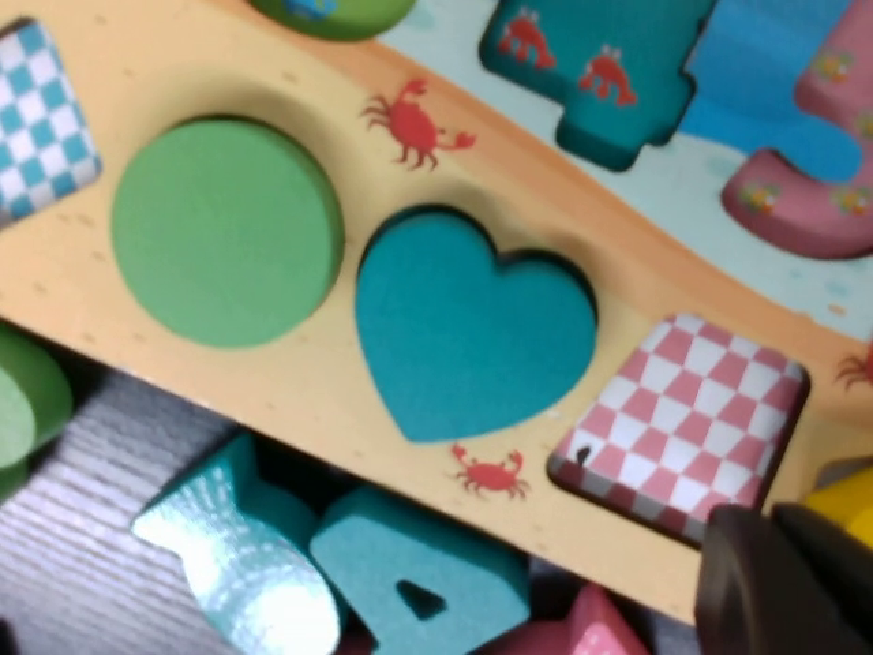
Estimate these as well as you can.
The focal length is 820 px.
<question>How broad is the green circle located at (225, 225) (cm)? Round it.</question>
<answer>~3 cm</answer>
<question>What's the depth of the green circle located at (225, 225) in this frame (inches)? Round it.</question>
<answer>~5 in</answer>
